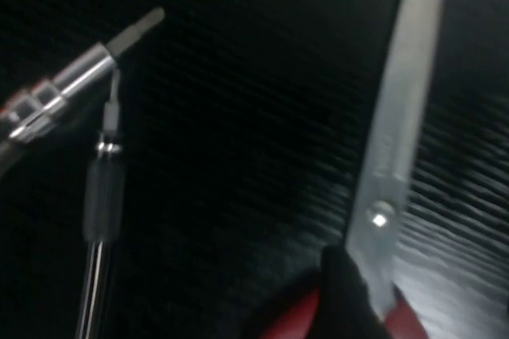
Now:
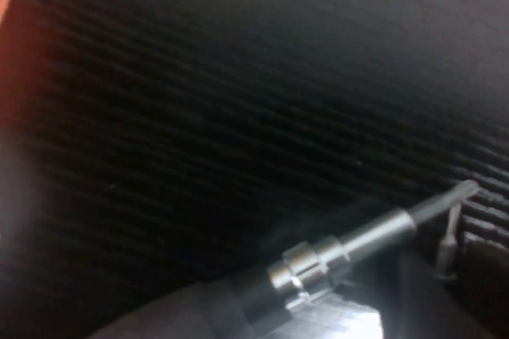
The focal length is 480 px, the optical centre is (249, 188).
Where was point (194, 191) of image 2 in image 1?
out of view
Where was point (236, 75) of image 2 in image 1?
out of view
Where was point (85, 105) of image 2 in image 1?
out of view
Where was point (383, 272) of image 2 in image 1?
on the gripper
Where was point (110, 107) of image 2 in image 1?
out of view
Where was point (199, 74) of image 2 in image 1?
out of view
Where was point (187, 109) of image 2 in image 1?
out of view
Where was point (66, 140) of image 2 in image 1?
out of view
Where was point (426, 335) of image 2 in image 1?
on the gripper
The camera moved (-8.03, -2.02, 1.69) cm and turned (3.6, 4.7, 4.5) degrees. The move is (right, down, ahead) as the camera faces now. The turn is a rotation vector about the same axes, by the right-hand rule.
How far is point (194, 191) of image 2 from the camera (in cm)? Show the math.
Same point in image 1: out of view, so can't triangulate
Depth by eye ≈ 10.4 cm
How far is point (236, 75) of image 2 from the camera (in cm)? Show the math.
Same point in image 1: out of view, so can't triangulate
Depth by eye ≈ 10.2 cm
